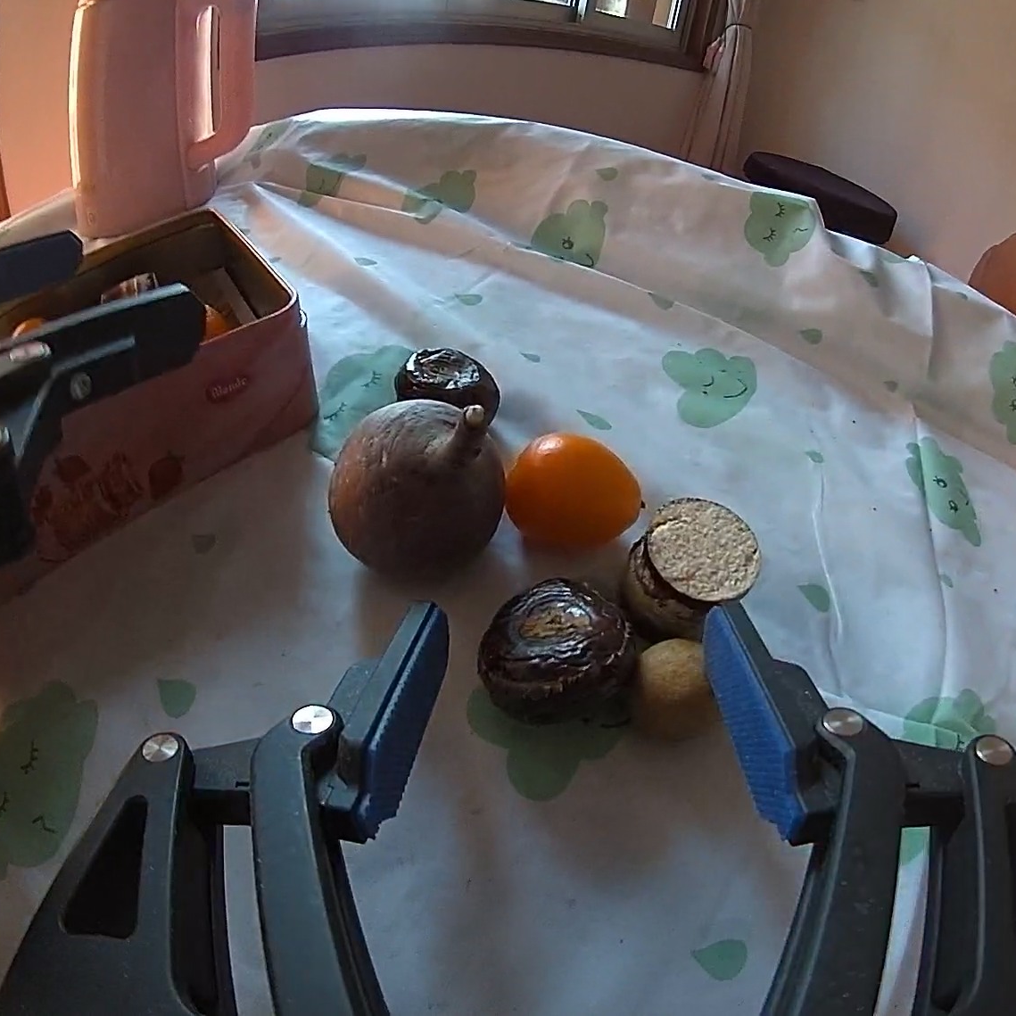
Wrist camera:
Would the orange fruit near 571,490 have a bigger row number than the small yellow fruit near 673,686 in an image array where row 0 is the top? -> no
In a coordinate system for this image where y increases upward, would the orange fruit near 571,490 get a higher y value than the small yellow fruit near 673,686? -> yes
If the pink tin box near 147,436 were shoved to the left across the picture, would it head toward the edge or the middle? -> the edge
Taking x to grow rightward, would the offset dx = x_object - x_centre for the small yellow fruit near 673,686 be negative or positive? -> positive
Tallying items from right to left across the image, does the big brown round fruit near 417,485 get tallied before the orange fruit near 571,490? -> no
